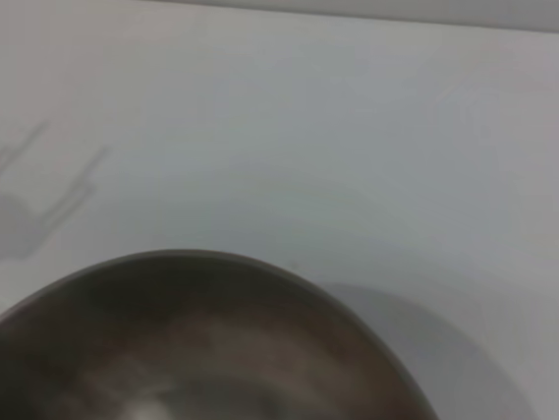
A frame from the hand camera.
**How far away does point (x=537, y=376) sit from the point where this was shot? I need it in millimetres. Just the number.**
247

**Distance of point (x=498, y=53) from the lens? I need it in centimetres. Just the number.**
34.1

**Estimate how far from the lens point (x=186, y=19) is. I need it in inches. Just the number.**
16.6

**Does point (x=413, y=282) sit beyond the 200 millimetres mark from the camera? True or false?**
true

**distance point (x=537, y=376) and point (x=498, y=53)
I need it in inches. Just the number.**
7.3

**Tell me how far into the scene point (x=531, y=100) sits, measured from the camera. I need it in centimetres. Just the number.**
31.9

